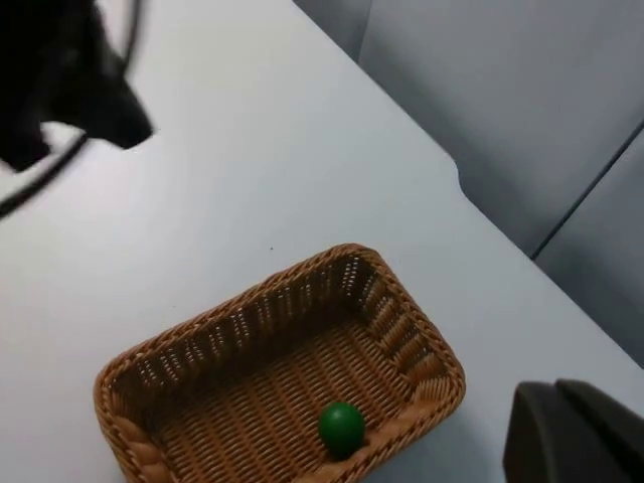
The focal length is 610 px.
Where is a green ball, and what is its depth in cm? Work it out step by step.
Position in the image: (340, 425)
Edges: (324, 411), (359, 447)
Size in the image = √((359 - 324)² + (447 - 411)²) = 50 px
Actual size ≈ 4.3 cm
Depth = focal length × actual size / size in the image = 610 × 4.3 / 50 = 52.5 cm
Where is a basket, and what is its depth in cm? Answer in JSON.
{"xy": [217, 399], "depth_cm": 57.6}
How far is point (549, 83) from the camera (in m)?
0.668
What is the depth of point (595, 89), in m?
0.627
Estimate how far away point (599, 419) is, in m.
0.102
